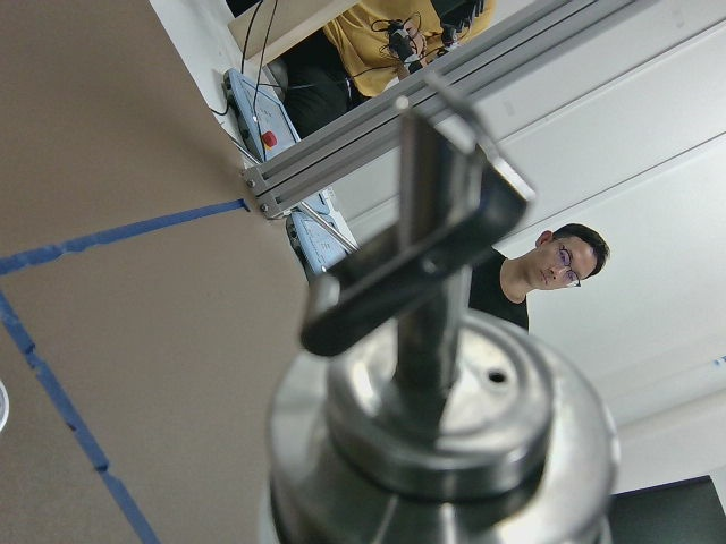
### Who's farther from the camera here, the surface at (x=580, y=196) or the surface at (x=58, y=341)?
surface at (x=580, y=196)

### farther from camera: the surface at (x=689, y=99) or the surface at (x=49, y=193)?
surface at (x=689, y=99)

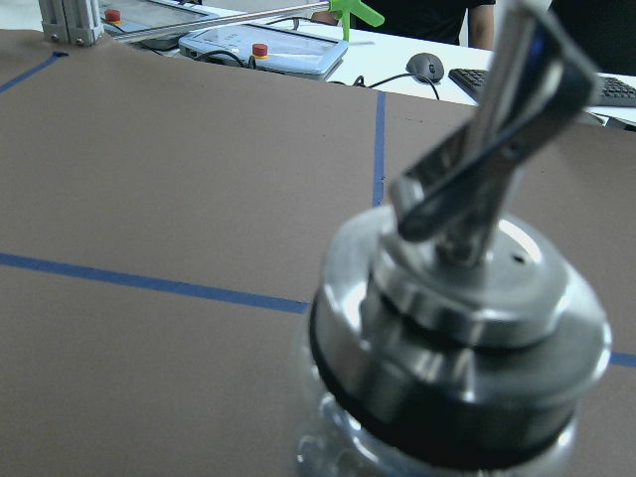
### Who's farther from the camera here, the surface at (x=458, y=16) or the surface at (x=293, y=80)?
surface at (x=458, y=16)

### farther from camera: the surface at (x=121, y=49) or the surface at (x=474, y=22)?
surface at (x=474, y=22)

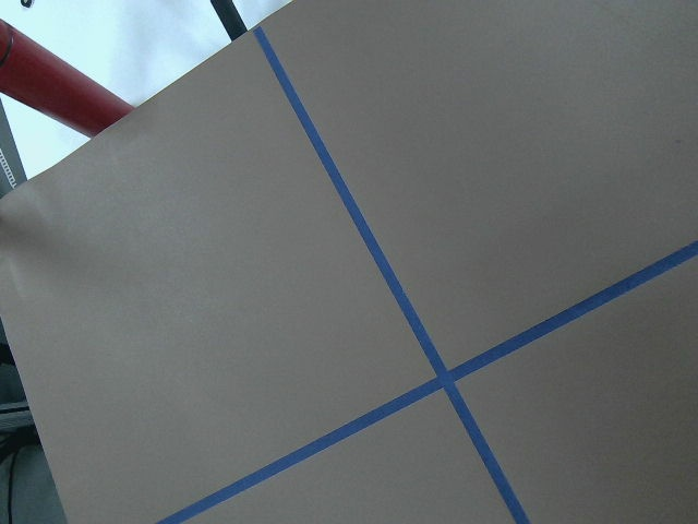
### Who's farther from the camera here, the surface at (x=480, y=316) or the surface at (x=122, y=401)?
surface at (x=122, y=401)

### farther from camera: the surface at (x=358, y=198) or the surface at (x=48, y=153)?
surface at (x=48, y=153)

